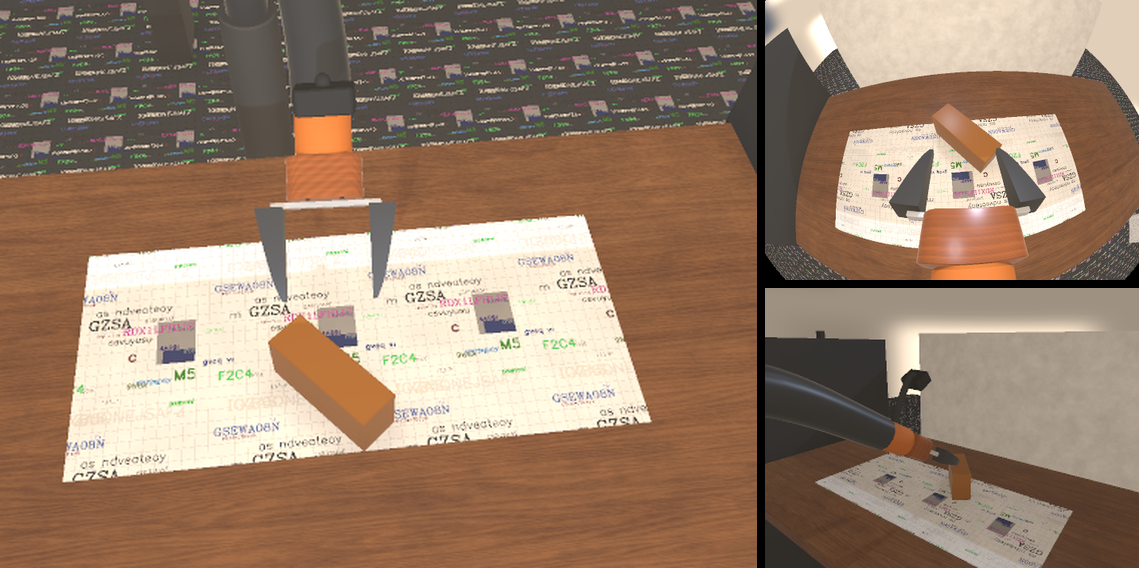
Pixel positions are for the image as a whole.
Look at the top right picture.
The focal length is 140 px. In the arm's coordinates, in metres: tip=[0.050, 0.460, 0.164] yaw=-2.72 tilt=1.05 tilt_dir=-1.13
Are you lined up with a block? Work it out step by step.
Block: pixel (966, 137)
Going straight down, the gripper lands at: (964, 170)
Offset right in the picture ≈ 0.004 m
Offset up in the picture ≈ 0.041 m
Picture right, in the arm's axes = (cos(yaw), sin(yaw)) = (cos(-2.72), sin(-2.72)) = (-0.912, -0.409)
Picture up, in the arm's axes = (-sin(yaw), cos(yaw)) = (0.409, -0.912)
Move = offset right · picture right + offset up · picture up = 0.004 · (-0.912, -0.409) + 0.041 · (0.409, -0.912) = (0.013, -0.039) m
Goal = tip + move = (0.050, 0.460) + (0.013, -0.039) = (0.063, 0.421) m
Distance to move = √(0.013² + (-0.039)²) = 0.041 m
Lined up (within 0.02 m)? 0.041 ≥ 0.02, so no
